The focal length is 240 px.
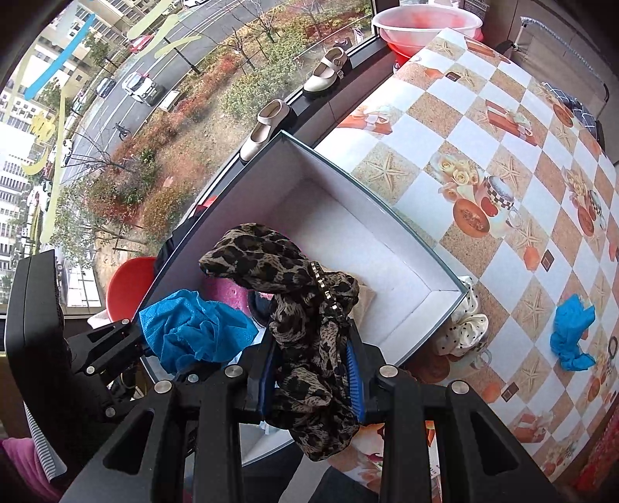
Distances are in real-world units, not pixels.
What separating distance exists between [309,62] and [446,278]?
2342 millimetres

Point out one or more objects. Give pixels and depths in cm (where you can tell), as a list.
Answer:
- checkered patterned cover (483, 128): 22.9 cm
- leopard-print scarf (294, 309): 9.9 cm
- white polka-dot cloth (464, 329): 19.5 cm
- crumpled blue cloth (194, 329): 13.4 cm
- white open box (371, 216)

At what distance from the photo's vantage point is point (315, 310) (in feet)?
0.347

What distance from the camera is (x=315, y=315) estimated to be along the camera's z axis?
0.106 m

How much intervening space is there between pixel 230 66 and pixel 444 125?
2.790 m

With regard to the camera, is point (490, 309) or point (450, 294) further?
point (490, 309)

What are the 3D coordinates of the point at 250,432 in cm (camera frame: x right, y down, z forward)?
(-7.8, 21.4, 24.2)

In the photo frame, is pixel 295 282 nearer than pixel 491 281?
Yes

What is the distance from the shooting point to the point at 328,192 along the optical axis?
27.3 cm

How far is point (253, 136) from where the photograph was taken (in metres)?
0.685

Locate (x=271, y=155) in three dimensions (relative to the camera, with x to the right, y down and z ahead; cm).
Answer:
(-3.7, -10.1, 20.2)

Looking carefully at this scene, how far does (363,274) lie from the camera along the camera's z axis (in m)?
0.255

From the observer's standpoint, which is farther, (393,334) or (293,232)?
(293,232)

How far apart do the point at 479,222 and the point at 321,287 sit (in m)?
0.236

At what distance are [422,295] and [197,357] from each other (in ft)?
0.724

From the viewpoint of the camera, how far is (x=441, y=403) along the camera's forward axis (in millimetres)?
61

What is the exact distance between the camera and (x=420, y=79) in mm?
256

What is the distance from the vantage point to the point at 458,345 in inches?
7.32
